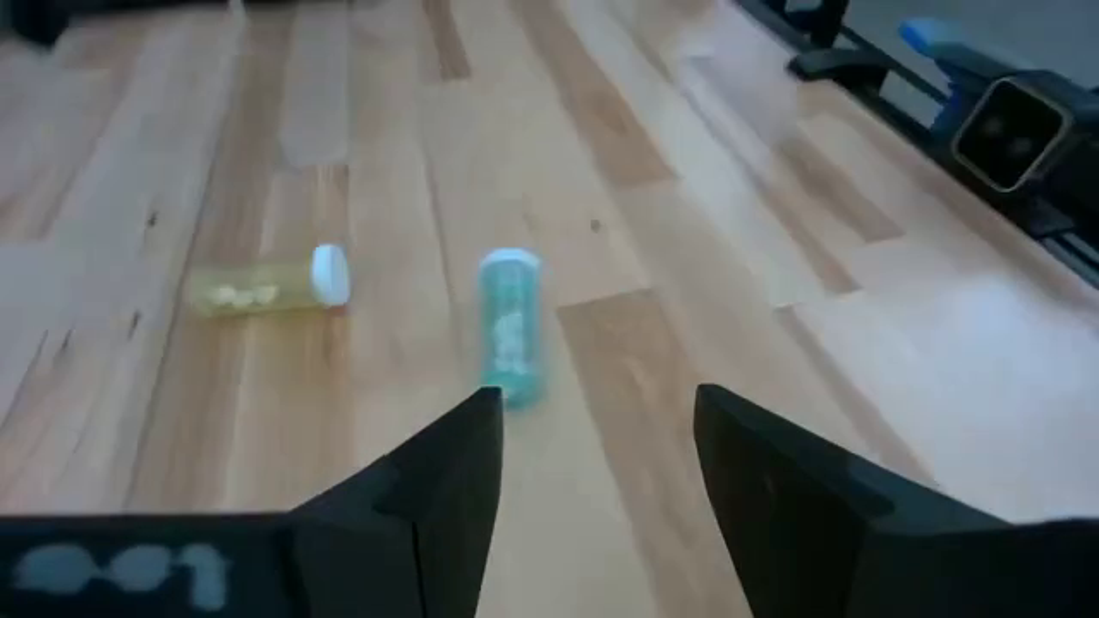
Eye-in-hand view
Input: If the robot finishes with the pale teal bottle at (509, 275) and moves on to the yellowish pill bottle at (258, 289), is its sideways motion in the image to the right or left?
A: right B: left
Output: B: left
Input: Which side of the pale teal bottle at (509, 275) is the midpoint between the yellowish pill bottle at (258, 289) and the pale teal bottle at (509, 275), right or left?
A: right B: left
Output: B: left
